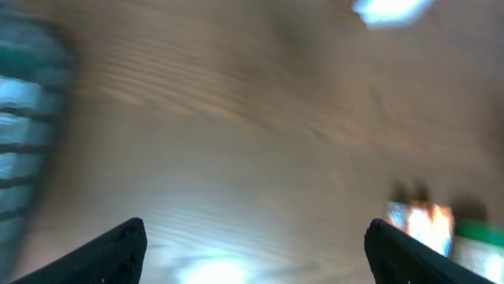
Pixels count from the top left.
Would the gripper have to move left or right to meet the green-lidded jar near [478, 244]? Answer in JSON.
=> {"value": "right"}
What is the distance between the camera and the green-lidded jar near [478, 244]? [cm] Answer in JSON.
=> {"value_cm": 35.8}
From the wrist camera's point of view, how high or low is the green-lidded jar near [478, 244] relative to the gripper's aim? [cm] Answer in JSON. Use signs: + is up.
=> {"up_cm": -21.4}
